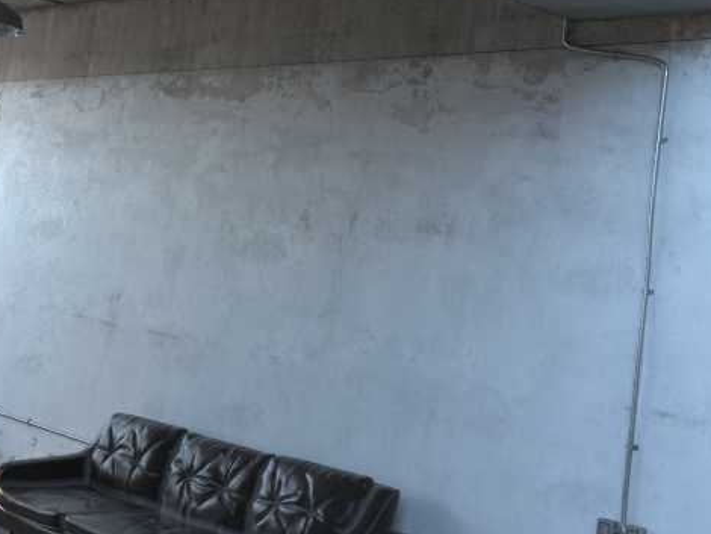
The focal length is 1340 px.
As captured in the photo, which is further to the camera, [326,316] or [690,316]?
[326,316]

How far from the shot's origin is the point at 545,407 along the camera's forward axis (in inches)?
255

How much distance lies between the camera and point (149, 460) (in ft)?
26.6

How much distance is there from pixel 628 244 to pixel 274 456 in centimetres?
244

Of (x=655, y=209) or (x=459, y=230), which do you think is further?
(x=459, y=230)

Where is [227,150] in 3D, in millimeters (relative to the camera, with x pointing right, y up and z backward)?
(-811, 741, -8507)

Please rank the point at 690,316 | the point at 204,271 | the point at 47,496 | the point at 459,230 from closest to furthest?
the point at 690,316 → the point at 459,230 → the point at 47,496 → the point at 204,271

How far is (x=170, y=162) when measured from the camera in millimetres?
8950

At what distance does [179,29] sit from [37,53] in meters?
1.87

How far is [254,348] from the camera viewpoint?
8120 mm

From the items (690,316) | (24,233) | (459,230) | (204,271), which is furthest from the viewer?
(24,233)

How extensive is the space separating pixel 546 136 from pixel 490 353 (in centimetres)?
112

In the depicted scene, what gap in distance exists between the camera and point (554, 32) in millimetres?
6635

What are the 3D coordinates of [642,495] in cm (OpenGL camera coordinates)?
(128, -101, -605)

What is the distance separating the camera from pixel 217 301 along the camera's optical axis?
8.43m

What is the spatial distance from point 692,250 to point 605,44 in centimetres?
113

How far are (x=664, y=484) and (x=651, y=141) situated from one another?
1.55 meters

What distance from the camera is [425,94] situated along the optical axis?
7.26 meters

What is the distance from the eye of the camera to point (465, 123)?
7.03m

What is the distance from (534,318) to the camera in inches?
259

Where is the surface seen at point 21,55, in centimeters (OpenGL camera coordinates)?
(-264, 167, -1057)

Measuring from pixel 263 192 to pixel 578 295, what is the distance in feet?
8.18

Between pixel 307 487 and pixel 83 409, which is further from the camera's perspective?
pixel 83 409
